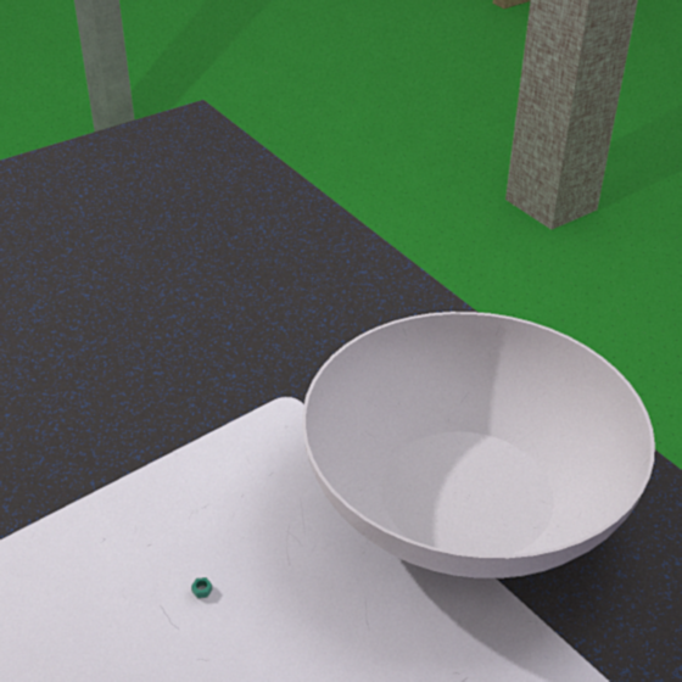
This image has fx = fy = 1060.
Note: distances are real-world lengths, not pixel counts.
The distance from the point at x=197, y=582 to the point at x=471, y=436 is 19.1 centimeters.
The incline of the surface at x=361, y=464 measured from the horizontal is 39 degrees.
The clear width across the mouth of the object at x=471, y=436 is 18.6 centimeters.
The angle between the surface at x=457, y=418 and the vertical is 55 degrees.
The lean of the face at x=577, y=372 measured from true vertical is 22 degrees.
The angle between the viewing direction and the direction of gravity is 50 degrees.
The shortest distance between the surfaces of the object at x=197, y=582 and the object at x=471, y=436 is 7.6 centimeters.
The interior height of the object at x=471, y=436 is 5.8 centimeters.
